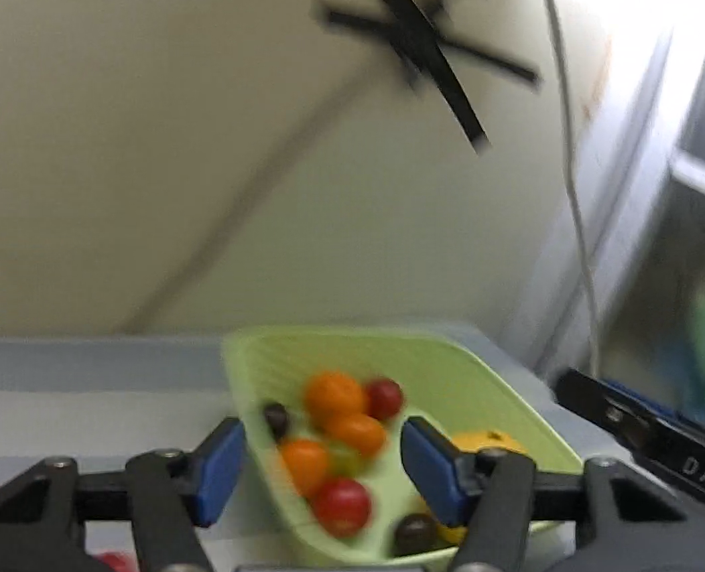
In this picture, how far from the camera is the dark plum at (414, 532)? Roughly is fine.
21 cm.

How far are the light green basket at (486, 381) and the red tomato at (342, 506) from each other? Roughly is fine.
15 cm.

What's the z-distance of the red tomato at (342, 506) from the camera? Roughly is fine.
22 cm.

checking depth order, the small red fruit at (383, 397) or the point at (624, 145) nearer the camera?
The small red fruit at (383, 397).

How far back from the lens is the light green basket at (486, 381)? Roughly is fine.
33 cm.

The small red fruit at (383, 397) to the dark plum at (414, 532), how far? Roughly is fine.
11 cm.

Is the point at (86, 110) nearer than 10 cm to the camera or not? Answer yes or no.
No.

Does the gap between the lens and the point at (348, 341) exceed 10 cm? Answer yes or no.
Yes.

